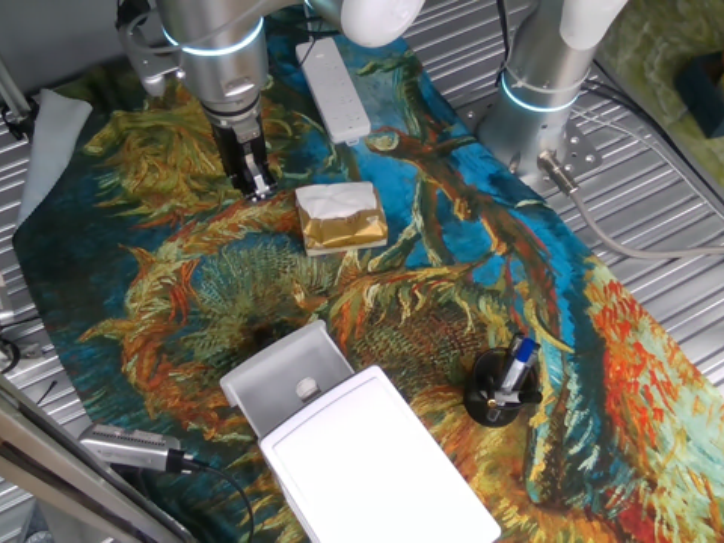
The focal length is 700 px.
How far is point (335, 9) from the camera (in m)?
0.627
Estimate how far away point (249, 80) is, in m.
0.730
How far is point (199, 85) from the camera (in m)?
0.721
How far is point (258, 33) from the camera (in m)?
0.715
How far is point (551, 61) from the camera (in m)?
0.990
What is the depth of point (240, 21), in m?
0.661
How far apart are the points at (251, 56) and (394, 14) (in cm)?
16.1
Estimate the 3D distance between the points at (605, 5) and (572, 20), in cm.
4.4
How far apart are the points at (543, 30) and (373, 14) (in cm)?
43.4
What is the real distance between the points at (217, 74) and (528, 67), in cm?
51.2
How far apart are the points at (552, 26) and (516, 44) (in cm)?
8.8
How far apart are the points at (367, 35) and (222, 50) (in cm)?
14.8
